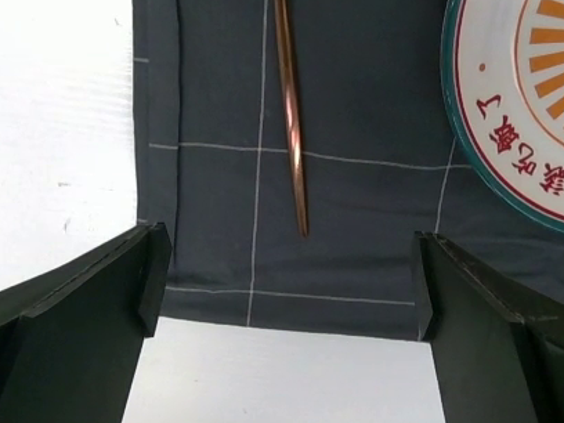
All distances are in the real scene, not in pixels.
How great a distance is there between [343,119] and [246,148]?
5.2cm

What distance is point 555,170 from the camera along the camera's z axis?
0.866 ft

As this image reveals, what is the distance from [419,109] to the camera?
0.862ft

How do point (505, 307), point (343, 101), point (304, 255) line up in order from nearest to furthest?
point (505, 307) → point (343, 101) → point (304, 255)

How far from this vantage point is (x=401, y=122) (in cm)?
26.6

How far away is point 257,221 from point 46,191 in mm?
119

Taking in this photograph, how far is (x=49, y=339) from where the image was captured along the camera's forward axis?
9.3 centimetres

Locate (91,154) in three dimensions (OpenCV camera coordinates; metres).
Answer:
(-0.101, -0.031, 0.293)

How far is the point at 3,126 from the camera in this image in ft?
0.95

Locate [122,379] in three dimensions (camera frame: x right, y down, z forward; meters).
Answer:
(-0.036, 0.038, 0.128)

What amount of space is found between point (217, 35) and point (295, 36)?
0.120 feet

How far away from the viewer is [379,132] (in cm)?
27.0

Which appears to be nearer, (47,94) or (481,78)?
(481,78)

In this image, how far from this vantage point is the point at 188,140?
0.28 meters

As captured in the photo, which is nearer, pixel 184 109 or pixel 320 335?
pixel 184 109

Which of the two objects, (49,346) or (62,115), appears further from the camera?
(62,115)

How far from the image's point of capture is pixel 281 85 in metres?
0.26

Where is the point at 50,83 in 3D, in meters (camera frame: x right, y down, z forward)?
(-0.117, -0.065, 0.277)

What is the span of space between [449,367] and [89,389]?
0.07 metres

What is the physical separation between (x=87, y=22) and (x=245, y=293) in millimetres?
166

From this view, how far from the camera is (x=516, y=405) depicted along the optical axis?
8.1 cm

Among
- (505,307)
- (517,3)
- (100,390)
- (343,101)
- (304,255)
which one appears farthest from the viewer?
(304,255)

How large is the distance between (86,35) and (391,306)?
0.714ft
